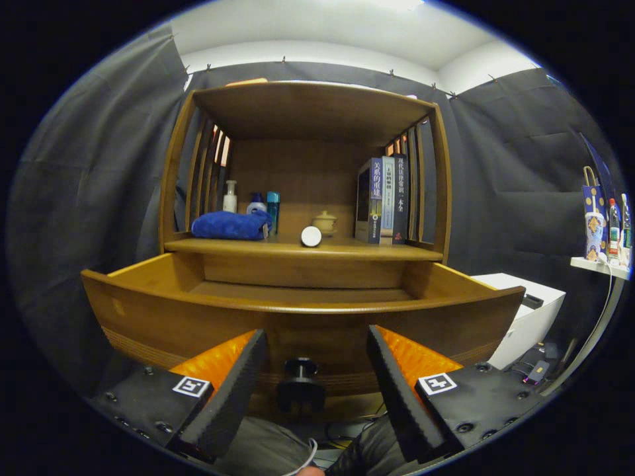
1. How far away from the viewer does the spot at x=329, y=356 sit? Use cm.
15.0
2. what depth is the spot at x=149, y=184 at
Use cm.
86.1
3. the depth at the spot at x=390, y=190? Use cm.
49.4
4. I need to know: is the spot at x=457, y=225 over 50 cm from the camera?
yes
